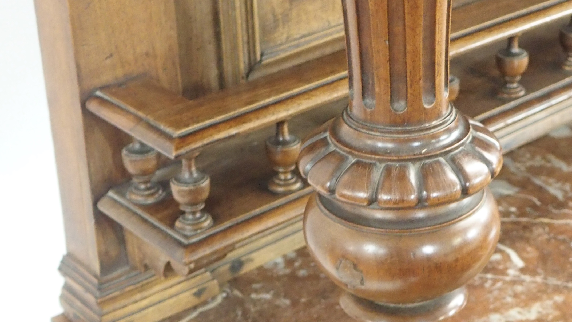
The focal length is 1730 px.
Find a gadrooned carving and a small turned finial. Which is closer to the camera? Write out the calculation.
Gadrooned carving: pixel (400, 172), depth ≈ 72.0 cm
Small turned finial: pixel (192, 197), depth ≈ 88.8 cm
Compare the depths: 72.0 < 88.8
Closer to the camera: gadrooned carving
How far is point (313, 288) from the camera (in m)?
0.997
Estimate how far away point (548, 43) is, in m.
1.186
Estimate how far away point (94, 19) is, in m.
0.895
